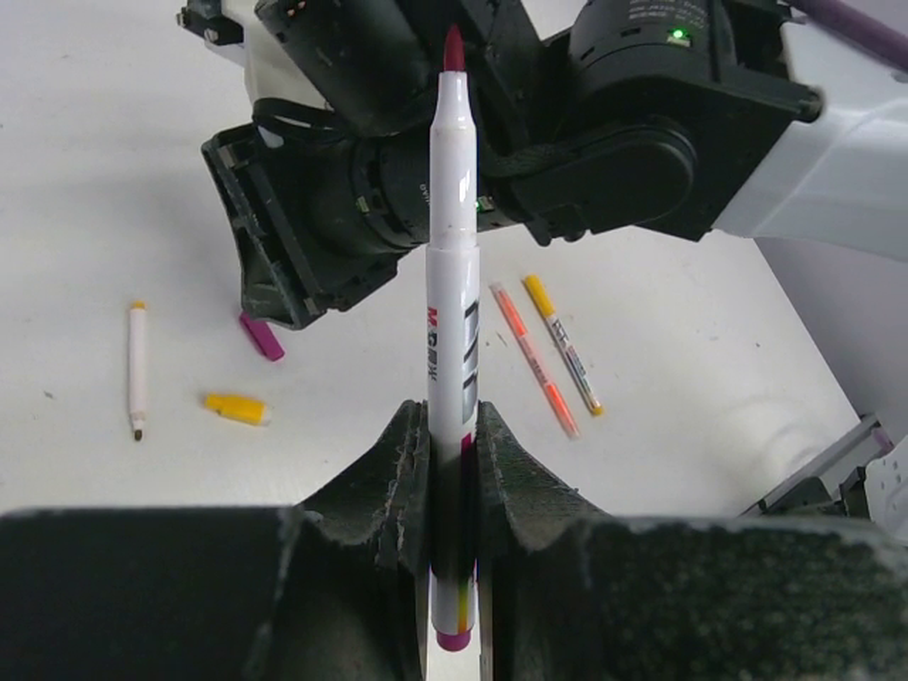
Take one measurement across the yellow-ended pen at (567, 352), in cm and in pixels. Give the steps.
Actual span ≈ 14.1 cm
Endpoints: (529, 275), (598, 415)
Span in the image = √((598 - 529)² + (415 - 275)²) = 156 px
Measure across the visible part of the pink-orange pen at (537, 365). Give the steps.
Actual span ≈ 15.2 cm
Endpoints: (494, 283), (575, 437)
Span in the image = √((575 - 494)² + (437 - 283)²) = 174 px
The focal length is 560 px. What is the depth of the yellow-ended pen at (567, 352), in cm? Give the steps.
Depth = focal length · actual span / span in the image = 560 · 14.1 / 156 = 50.6 cm
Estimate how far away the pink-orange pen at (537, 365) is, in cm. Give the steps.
Depth = focal length · actual span / span in the image = 560 · 15.2 / 174 = 48.9 cm
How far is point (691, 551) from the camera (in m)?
0.032
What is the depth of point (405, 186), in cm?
22.3
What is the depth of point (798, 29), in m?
0.182
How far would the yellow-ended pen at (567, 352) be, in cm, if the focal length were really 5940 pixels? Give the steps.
Depth = focal length · actual span / span in the image = 5940 · 14.1 / 156 = 536.9 cm
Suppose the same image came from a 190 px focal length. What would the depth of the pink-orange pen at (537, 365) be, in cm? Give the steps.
Depth = focal length · actual span / span in the image = 190 · 15.2 / 174 = 16.6 cm
